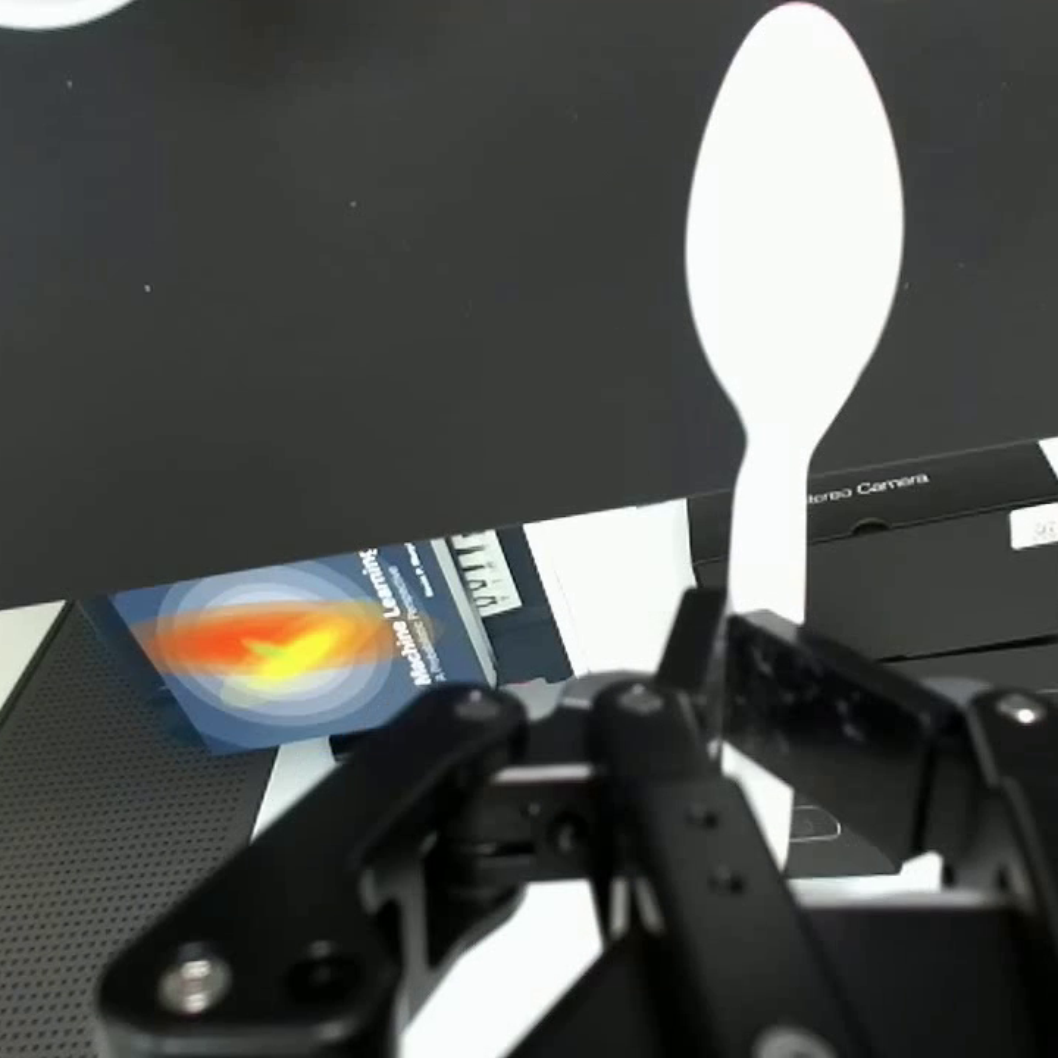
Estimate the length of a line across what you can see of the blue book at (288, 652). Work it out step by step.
Physical size: about 25.5 cm
Edge pixels: (150, 677), (478, 619)
Size in the image = sqrt((478 - 150)^2 + (677 - 619)^2) = 333 px
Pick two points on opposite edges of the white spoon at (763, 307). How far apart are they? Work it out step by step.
Physical size: about 3.4 cm
Edge pixels: (690, 297), (884, 324)
Size in the image = sqrt((884 - 690)^2 + (324 - 297)^2) = 196 px
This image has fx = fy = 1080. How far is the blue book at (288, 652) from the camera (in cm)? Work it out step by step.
Distance = focal length * physical size / size in the image = 1080 * 25.5 / 333 = 82.7 cm
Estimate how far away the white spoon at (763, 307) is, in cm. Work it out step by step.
Distance = focal length * physical size / size in the image = 1080 * 3.4 / 196 = 18.7 cm
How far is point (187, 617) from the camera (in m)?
0.774
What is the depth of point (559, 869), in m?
0.123
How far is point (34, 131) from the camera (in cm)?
35.3
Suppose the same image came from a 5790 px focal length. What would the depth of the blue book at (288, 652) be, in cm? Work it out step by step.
Distance = focal length * physical size / size in the image = 5790 * 25.5 / 333 = 443.4 cm
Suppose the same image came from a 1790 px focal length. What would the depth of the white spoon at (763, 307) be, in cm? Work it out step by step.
Distance = focal length * physical size / size in the image = 1790 * 3.4 / 196 = 31.1 cm
